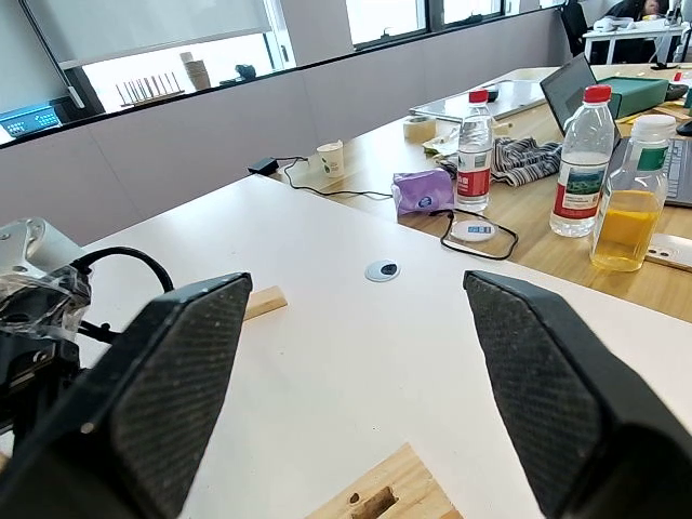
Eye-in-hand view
Relative to the camera, the small round disc at <381, 270> sits at a depth of 548 millimeters.
Weighing the surface at <373, 446> against the surface at <163, 320> for camera distance, the nearer is the surface at <163, 320>.
Out of the surface at <614, 223> and the surface at <442, 124>, the one further from the camera is the surface at <442, 124>.
Of the surface at <199, 421> and the surface at <24, 276>, the camera is farther from the surface at <24, 276>.
